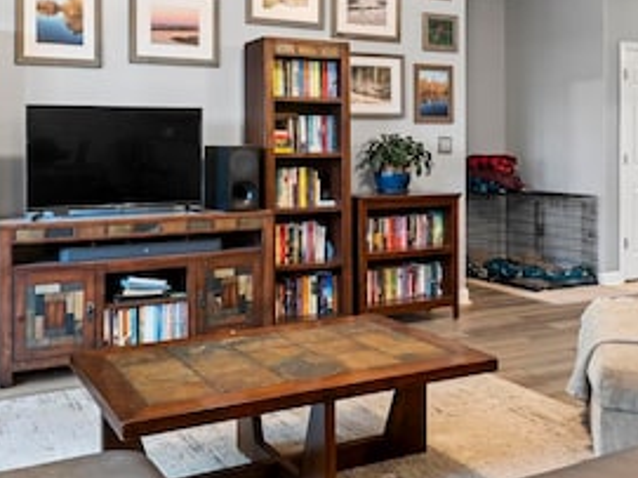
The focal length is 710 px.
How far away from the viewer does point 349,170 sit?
172 inches

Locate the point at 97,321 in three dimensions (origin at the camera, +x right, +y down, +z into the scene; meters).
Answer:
(-1.09, 0.39, 3.47)

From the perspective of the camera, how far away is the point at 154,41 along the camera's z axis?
4.00 m

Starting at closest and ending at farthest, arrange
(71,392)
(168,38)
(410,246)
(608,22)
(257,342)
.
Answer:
(257,342) < (71,392) < (168,38) < (410,246) < (608,22)

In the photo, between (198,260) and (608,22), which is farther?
(608,22)

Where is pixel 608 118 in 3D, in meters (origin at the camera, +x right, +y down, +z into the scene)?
(2.38, -1.01, 5.94)

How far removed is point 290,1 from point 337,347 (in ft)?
9.11

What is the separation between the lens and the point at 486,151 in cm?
689

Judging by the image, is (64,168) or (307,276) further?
(307,276)

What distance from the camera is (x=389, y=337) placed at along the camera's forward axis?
2528 millimetres

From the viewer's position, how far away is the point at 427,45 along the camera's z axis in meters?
5.00

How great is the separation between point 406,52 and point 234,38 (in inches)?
51.9

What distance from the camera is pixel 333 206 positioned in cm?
440

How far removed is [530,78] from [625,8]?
3.29 feet

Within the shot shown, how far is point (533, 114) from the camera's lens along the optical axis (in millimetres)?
6628

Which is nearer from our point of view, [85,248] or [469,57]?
[85,248]

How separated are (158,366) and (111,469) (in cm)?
66

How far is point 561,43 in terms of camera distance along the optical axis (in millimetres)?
6255

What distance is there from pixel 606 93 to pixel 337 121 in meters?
2.75

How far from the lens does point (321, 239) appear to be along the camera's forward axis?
440 cm

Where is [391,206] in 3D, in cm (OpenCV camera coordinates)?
(46, -23, 465)

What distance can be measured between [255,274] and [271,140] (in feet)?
2.59

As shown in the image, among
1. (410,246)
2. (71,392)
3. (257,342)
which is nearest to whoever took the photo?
(257,342)
